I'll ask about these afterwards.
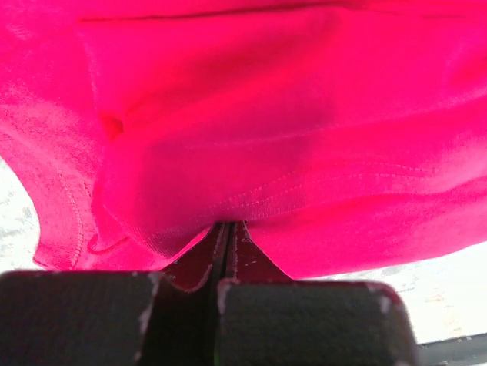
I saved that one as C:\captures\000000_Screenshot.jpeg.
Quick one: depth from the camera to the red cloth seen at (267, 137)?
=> 112 millimeters
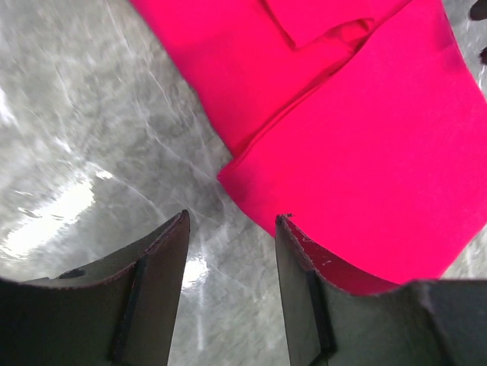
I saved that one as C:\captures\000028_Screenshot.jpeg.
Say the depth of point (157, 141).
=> 183 millimeters
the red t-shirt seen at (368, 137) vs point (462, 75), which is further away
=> point (462, 75)
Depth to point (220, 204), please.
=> 199 millimeters
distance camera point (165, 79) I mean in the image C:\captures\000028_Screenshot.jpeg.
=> 182 millimeters
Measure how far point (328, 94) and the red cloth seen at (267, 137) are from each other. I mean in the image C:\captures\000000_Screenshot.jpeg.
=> 26 millimeters
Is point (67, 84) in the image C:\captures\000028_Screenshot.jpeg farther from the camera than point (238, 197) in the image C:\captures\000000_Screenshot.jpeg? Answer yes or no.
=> yes
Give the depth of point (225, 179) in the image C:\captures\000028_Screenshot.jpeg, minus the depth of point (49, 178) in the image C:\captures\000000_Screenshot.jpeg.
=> 66 millimeters
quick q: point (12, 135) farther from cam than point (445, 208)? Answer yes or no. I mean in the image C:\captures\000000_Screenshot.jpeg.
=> no
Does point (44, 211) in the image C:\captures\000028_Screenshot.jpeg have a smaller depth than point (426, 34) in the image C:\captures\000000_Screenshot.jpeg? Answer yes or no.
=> no
